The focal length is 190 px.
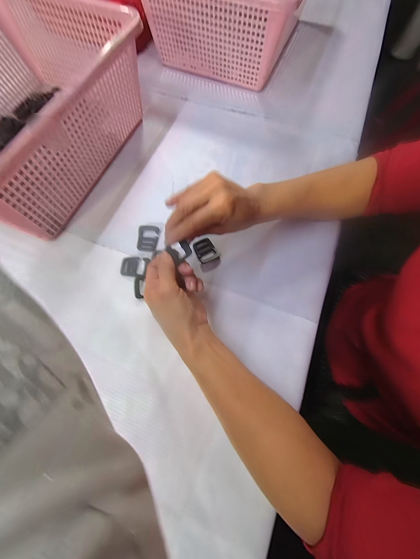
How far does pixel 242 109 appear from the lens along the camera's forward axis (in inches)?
15.65

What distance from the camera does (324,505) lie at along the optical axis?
157 millimetres

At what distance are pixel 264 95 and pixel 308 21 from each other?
0.301 metres

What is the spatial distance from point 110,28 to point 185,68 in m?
0.179

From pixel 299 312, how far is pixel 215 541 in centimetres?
27.4

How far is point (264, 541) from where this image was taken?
7.91 inches

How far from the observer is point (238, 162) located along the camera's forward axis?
37.3 centimetres

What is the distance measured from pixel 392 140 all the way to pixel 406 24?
5.167 ft

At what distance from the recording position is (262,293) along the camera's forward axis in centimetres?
27.9

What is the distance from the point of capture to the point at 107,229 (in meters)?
0.310

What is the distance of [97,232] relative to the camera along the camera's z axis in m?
0.308

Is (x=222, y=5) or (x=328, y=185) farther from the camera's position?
(x=222, y=5)

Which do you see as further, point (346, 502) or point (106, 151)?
point (106, 151)

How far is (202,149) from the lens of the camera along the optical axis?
0.371 metres

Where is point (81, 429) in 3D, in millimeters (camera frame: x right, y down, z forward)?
(-67, 78, 96)

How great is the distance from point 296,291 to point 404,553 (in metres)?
0.225

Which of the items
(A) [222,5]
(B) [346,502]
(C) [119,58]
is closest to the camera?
(B) [346,502]

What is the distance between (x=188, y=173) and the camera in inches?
14.20

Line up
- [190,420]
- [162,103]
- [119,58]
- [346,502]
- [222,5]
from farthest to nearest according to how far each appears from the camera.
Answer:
[162,103], [222,5], [119,58], [190,420], [346,502]

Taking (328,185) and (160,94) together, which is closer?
(328,185)

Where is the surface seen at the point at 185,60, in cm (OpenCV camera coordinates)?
(-5.3, -47.0, 41.1)

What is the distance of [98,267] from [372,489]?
0.387m

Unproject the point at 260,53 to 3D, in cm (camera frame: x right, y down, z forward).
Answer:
(9.4, -41.7, 35.5)
